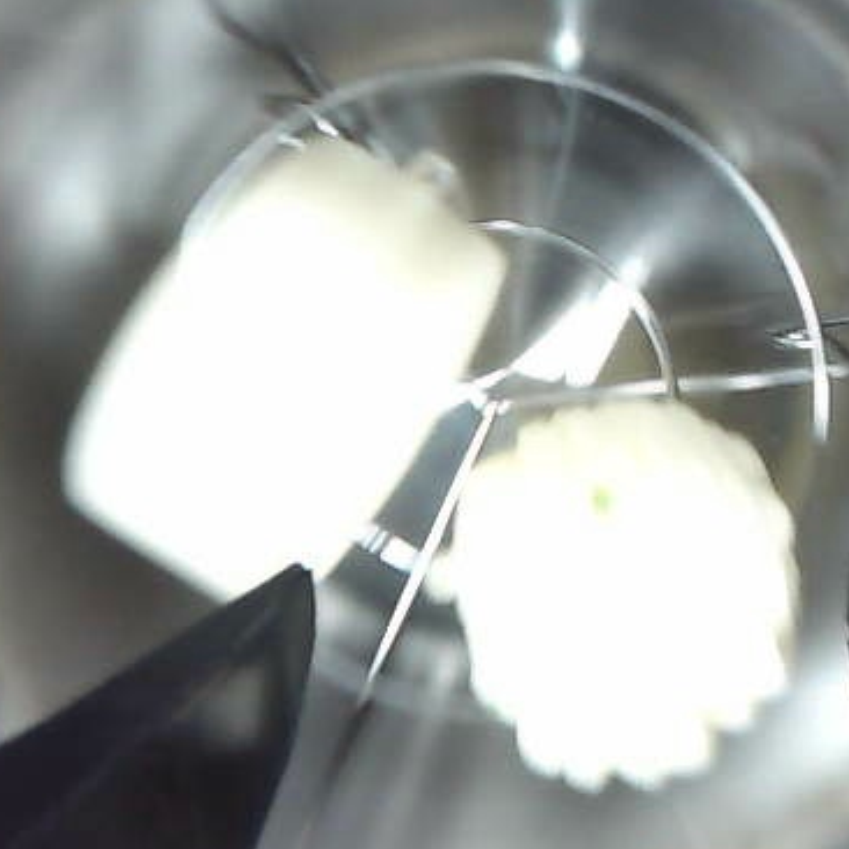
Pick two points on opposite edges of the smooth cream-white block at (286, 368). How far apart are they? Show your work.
Physical span ≈ 3.9 cm
Opposite edges: (158, 279), (413, 457)
Span in pixels = √((413 − 158)² + (457 − 279)²) = 311 px
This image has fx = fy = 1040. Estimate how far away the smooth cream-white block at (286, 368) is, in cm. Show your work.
Distance = focal length × physical span / span in pixels = 1040 × 3.9 / 311 = 13.0 cm
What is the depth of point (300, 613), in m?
0.115
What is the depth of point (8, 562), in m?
0.143
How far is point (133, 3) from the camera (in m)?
0.159
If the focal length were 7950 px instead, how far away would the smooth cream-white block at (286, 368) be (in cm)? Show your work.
Distance = focal length × physical span / span in pixels = 7950 × 3.9 / 311 = 99.7 cm
